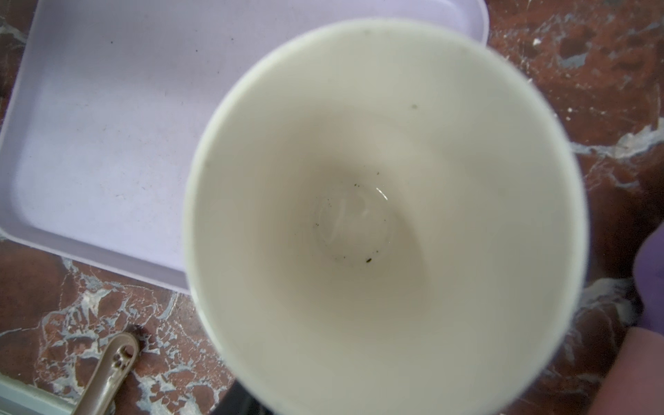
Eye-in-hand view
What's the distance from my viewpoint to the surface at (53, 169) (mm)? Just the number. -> 172
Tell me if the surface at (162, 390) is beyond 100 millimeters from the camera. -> yes
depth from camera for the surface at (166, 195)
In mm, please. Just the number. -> 164
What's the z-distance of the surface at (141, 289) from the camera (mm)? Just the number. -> 165
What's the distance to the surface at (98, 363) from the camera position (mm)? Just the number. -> 153
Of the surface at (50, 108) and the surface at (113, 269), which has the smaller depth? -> surface at (113, 269)
